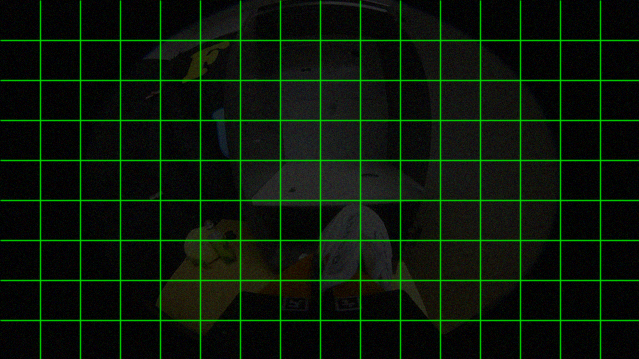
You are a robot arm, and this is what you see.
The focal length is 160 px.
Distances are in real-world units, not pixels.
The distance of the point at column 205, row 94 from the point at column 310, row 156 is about 0.624 metres.
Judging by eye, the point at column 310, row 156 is 0.528 metres from the camera.
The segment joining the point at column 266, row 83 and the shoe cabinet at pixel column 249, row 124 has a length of 0.180 metres.
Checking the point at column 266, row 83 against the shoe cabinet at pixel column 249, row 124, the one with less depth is the shoe cabinet at pixel column 249, row 124.
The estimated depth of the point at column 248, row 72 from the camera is 0.230 metres.
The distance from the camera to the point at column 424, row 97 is 0.230 metres.
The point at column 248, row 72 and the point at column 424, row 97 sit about 0.360 metres from each other.
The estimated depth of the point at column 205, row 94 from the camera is 0.480 metres.
